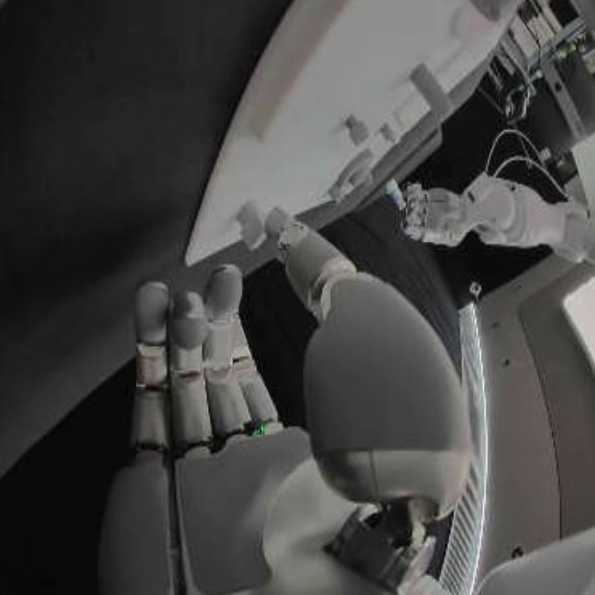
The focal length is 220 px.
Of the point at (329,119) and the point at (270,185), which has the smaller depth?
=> The point at (329,119)
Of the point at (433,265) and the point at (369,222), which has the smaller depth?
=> The point at (369,222)
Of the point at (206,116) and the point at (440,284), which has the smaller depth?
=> The point at (206,116)
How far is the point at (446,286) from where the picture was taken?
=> 2.17 metres
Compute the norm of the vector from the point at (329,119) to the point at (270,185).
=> 0.07 metres
